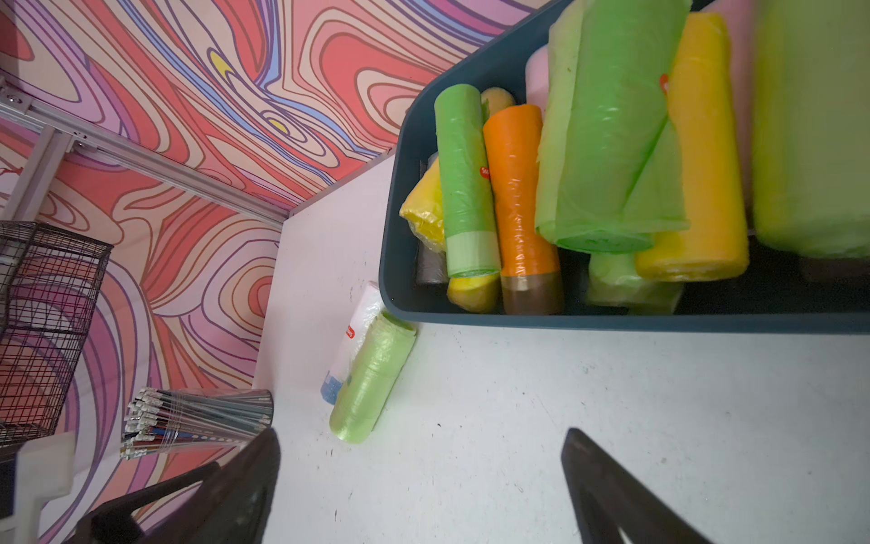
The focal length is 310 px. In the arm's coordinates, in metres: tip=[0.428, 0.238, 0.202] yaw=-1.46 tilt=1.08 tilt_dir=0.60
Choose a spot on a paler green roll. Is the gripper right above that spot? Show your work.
Paler green roll: at (388, 344)
Where the gripper would land: (589, 432)
Gap right in the image ≈ -0.172 m
Gap up in the image ≈ 0.075 m
Image right, in the arm's axes = (cos(yaw), sin(yaw)) = (cos(-1.46), sin(-1.46)) = (0.111, -0.994)
Image up, in the arm's axes = (-sin(yaw), cos(yaw)) = (0.994, 0.111)
Move = gap right × image right + gap up × image up = -0.172 × (0.111, -0.994) + 0.075 × (0.994, 0.111) = (0.055, 0.179) m
Target = tip + move = (0.428, 0.238) + (0.055, 0.179) = (0.483, 0.417) m
Length of the move = √(0.055² + 0.179²) = 0.187 m
Lined up (within 0.02 m)? 0.187 ≥ 0.02, so no
